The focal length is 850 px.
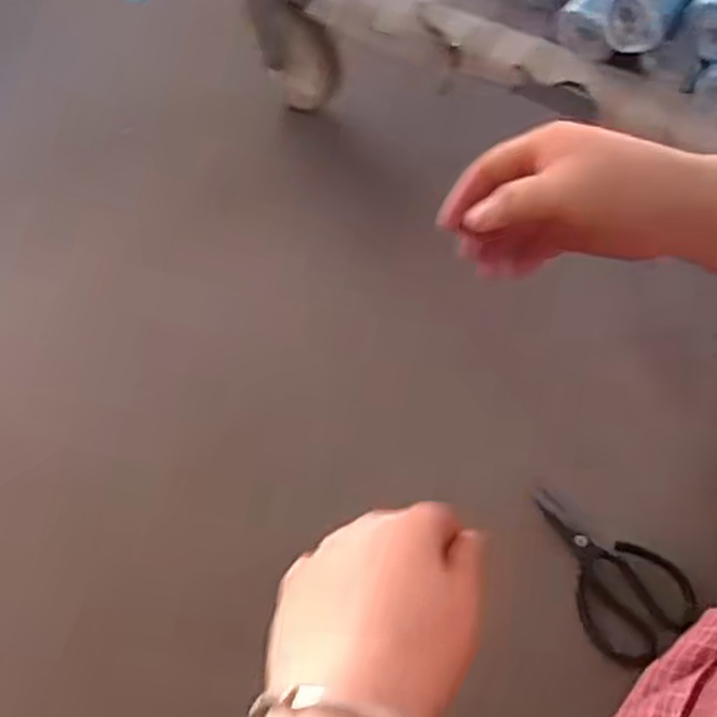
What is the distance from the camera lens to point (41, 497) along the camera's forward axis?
93.3cm

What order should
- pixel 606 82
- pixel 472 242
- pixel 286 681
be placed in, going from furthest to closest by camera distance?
pixel 606 82
pixel 472 242
pixel 286 681

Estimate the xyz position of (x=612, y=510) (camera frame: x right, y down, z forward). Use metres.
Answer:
(0.290, 0.173, 0.955)

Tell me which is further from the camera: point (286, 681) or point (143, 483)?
point (143, 483)

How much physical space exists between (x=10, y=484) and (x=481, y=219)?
25.72 inches

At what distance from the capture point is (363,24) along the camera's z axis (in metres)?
0.987

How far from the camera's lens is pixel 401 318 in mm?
908

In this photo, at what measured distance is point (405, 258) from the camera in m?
0.895

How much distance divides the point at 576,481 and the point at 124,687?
1.754 feet

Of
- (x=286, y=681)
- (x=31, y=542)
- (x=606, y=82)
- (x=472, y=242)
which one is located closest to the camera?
(x=286, y=681)

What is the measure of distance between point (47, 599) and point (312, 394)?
0.348 m

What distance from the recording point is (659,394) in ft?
3.017

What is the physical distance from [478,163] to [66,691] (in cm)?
73.4

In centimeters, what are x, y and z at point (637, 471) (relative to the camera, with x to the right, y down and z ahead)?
(31.7, 12.8, 94.6)

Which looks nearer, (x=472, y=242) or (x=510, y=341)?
(x=472, y=242)

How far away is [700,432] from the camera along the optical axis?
92.3cm

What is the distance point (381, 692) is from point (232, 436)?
2.146 ft

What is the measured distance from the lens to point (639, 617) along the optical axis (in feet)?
2.784

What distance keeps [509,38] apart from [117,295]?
49.7 cm

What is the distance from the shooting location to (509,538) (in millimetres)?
976

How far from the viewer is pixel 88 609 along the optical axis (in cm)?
94.1

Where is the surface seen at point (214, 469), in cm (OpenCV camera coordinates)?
(-15.6, 12.2, 95.8)
